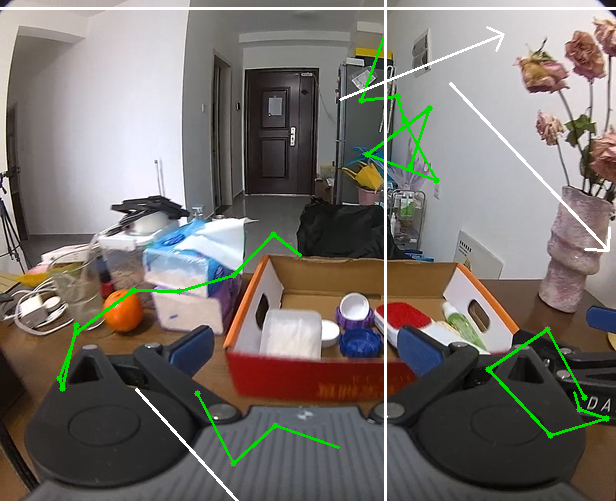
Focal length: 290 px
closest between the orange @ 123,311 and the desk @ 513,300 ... orange
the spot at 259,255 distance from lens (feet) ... 8.2
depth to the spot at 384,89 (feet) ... 8.1
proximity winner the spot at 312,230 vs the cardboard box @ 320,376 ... cardboard box @ 320,376
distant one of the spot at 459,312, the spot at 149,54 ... spot at 149,54
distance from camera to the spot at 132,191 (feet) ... 8.0
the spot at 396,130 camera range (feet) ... 8.3
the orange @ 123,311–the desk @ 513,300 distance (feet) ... 2.2
